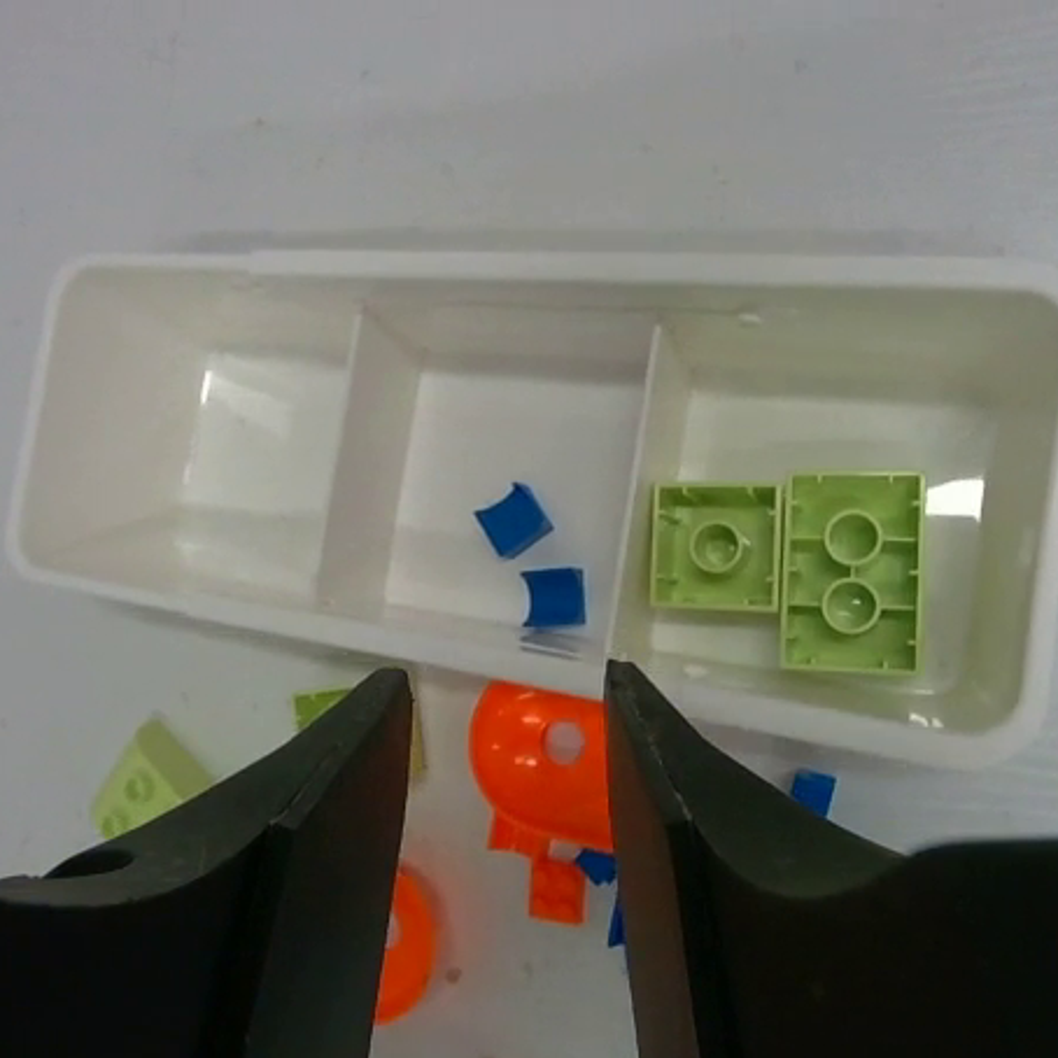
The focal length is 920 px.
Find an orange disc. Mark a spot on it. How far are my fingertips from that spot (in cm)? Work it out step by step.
Where the fingertips would meet: at (506, 685), depth: about 14.9 cm
Orange disc: at (411, 926), depth: about 26.2 cm
Forward = object depth - fingertip depth = 26.2 - 14.9 = 11.3 cm
Right of the fingertips: about -3.1 cm
Down from the fingertips: about 8.4 cm
Straight-line distance = sqrt(forward^2 + right^2 + down^2) = sqrt(11.3^2 + (-3.1)^2 + 8.4^2) = 14.4 cm
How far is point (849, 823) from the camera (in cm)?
23.5
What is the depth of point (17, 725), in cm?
34.7
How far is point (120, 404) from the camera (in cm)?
29.6
